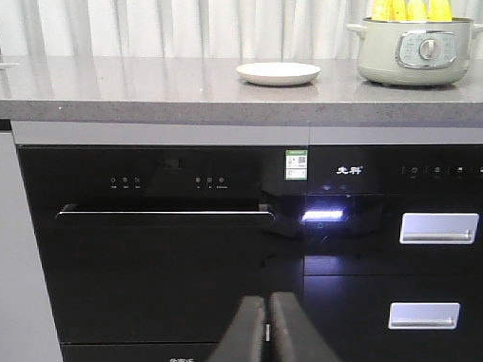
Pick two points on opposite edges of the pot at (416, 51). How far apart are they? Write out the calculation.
Real size ≈ 12.2 cm
Edges: (416, 22), (416, 85)
Apparent size = 85 − 22 = 63 px
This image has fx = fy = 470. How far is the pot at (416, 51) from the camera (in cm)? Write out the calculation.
Distance from the camera = focal length × real size / apparent size = 470 × 12.2 / 63 = 91.0 cm
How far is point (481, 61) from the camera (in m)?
1.41
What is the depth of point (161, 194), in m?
0.99
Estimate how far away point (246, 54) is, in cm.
147.8
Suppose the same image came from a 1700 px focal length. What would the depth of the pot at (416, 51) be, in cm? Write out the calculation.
Distance from the camera = focal length × real size / apparent size = 1700 × 12.2 / 63 = 329.2 cm
